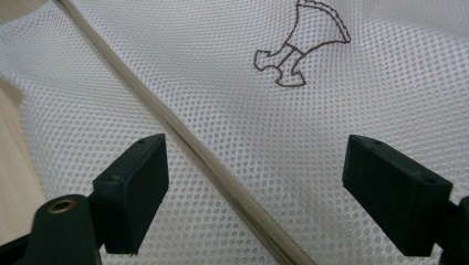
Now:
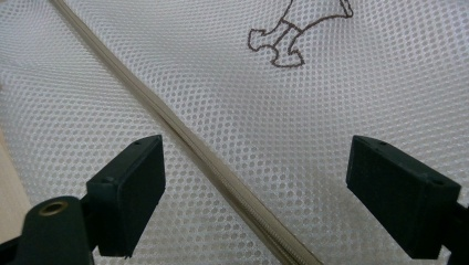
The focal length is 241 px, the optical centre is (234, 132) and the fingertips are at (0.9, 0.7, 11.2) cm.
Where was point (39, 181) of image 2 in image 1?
[59, 187]
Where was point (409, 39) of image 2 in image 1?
[401, 65]
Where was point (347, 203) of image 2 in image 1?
[344, 215]
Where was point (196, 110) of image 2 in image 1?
[206, 124]
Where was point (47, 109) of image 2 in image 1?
[67, 119]
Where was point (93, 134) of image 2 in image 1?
[110, 144]
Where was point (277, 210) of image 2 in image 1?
[280, 219]
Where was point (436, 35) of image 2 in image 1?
[425, 63]
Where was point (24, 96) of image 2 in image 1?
[47, 106]
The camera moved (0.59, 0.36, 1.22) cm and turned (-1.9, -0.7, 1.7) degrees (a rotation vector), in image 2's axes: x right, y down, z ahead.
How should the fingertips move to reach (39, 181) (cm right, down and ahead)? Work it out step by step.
In image 1: (59, 187)
Lens distortion: small
With the camera's turn undone = (59, 187) rotated by (1.9, 0.7, -1.7) degrees = (66, 183)
Shift in x = 66 − 39 = 27 px
Pixels from centre = 66 − 234 = -168 px
Depth = (focal length × move right − pixels from centre × move ahead) / shift = (241 × 0.59 − (-168) × 1.22) / 27 = (142.19 − (-204.96)) / 27 = 347.15 / 27 = 12.9 cm
Right of the camera = (x − centre x) × depth / focal length = (39 − 234) × 12.9 / 241 = -10.4 cm
Down from the camera = (y − centre y) × depth / focal length = (181 − 132) × 12.9 / 241 = 2.6 cm
Offset = (right, down, depth) − fingertips = (-10.4, 2.6, 12.9) − (0.9, 0.7, 11.2) = (-11.3, 1.9, 1.7) cm
If I closed now, would that point be between the fingertips? no
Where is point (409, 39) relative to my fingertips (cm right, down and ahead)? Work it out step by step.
In image 1: (401, 65)
Lens distortion: small
With the camera's turn undone = (401, 65) rotated by (1.9, 0.7, -1.7) degrees = (405, 51)
Shift in y = 51 − 39 = 12 px
Pixels from centre = 51 − 132 = -81 px
Depth = (focal length × move down − pixels from centre × move ahead) / shift = (241 × 0.36 − (-81) × 1.22) / 12 = (86.76 − (-98.82)) / 12 = 185.58 / 12 = 15.5 cm
Right of the camera ≈ 11.4 cm
Down from the camera ≈ -6.1 cm
Offset = (right, down, depth) − fingertips = (11.4, -6.1, 15.5) − (0.9, 0.7, 11.2) = (10.5, -6.8, 4.3) cm
If I closed now, would that point be between the fingertips? no
